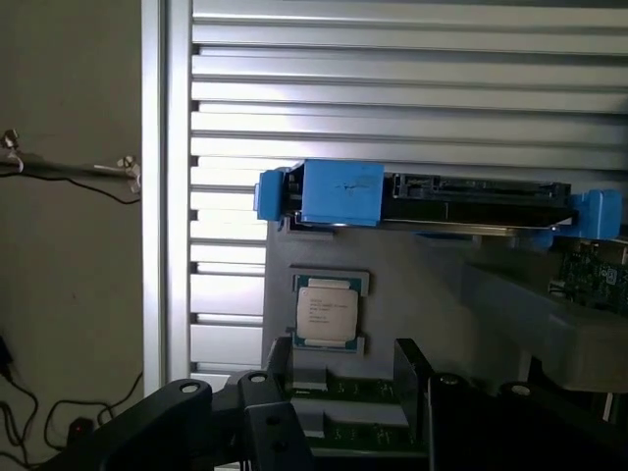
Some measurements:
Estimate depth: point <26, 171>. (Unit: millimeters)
474 millimeters

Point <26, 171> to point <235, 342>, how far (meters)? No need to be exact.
0.38 meters

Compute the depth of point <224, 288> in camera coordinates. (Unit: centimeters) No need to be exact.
29 centimeters

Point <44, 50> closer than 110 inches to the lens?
Yes

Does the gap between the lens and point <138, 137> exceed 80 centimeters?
Yes

